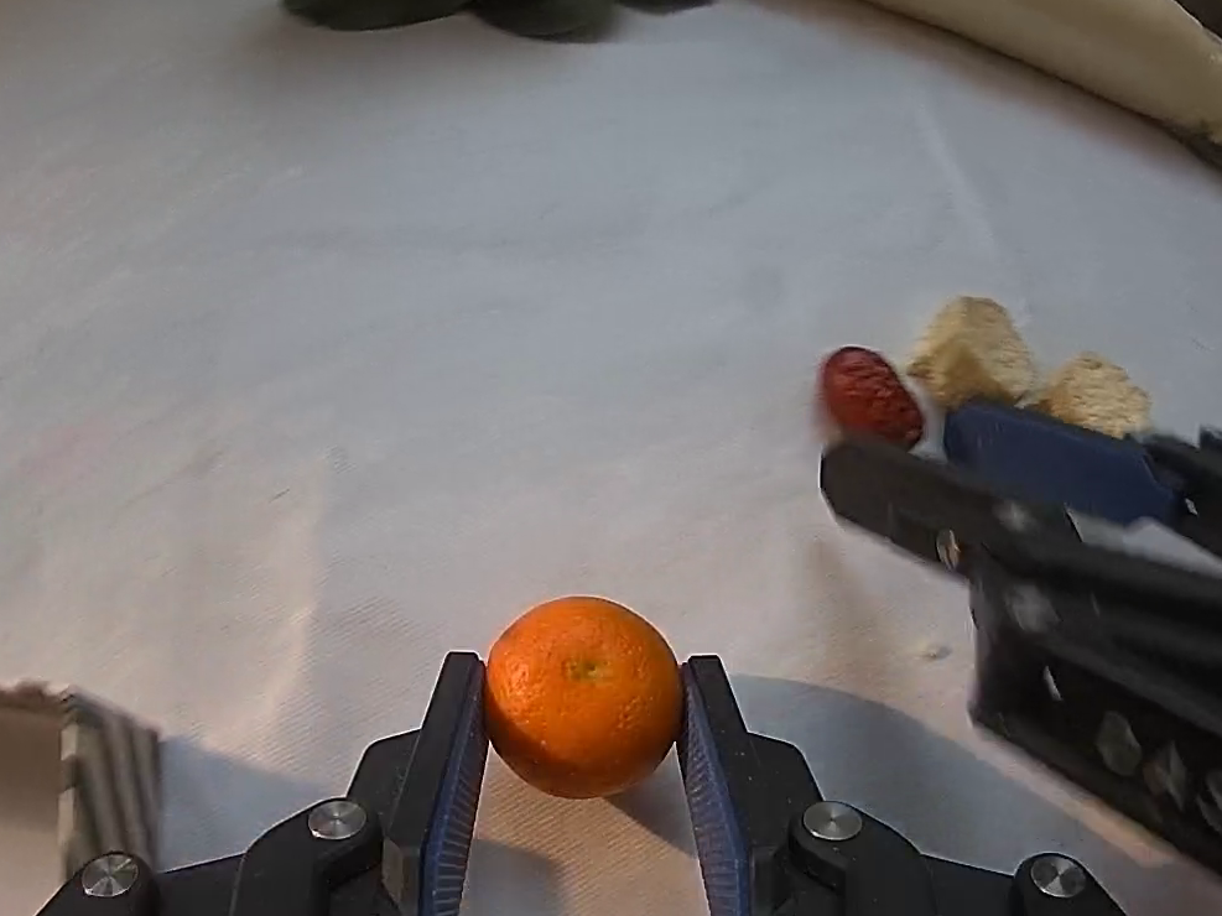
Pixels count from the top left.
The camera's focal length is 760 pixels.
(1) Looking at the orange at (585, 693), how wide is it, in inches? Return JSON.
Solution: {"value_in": 1.2}
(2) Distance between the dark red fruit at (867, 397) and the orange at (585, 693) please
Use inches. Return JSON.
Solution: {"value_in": 3.9}
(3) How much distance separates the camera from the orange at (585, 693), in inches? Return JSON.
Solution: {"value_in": 4.2}
